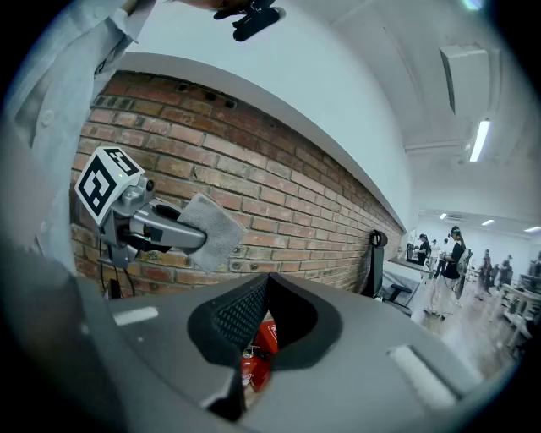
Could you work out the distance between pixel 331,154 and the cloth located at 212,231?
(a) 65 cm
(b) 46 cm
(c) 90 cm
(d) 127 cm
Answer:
(a)
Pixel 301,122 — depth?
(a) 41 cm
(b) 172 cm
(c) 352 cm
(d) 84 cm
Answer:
(a)
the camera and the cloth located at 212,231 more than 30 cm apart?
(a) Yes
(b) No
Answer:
(b)
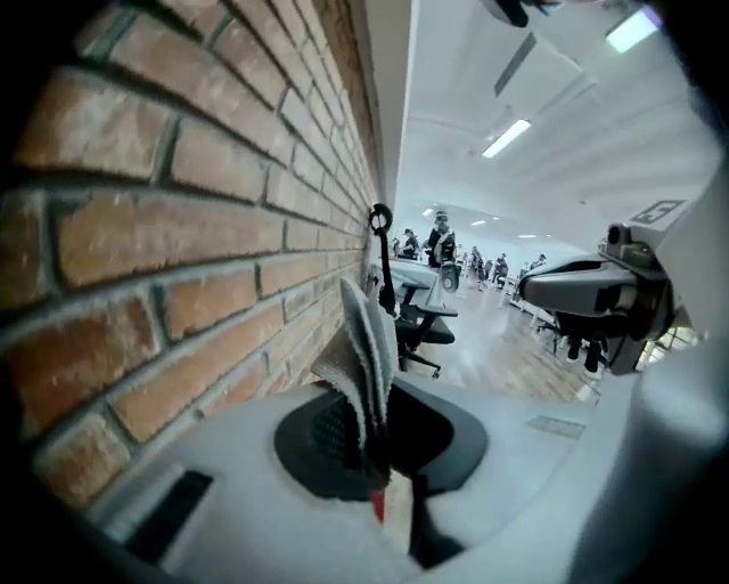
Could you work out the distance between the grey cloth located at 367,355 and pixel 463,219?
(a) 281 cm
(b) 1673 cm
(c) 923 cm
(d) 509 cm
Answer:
(d)
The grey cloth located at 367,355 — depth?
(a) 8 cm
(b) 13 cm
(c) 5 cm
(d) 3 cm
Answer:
(a)
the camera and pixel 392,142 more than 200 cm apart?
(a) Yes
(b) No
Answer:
(b)
